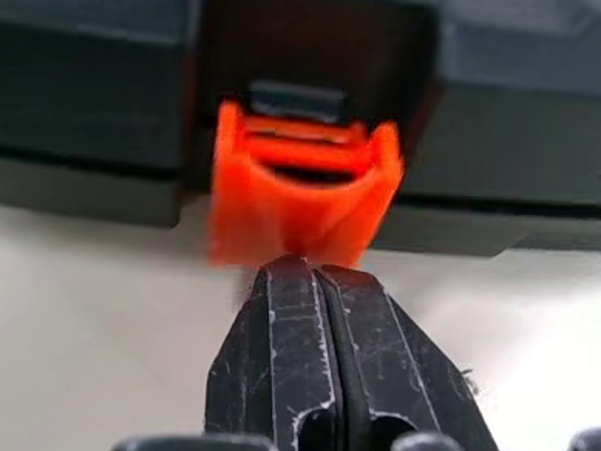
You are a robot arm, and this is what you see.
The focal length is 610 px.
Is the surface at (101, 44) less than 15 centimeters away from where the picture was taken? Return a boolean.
true
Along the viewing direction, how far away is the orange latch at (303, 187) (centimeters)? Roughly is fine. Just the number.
8
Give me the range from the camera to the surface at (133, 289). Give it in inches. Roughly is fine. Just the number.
4
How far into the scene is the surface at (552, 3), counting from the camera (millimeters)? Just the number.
87
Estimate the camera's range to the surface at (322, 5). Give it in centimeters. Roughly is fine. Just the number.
8
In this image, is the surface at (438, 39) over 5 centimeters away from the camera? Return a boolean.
true
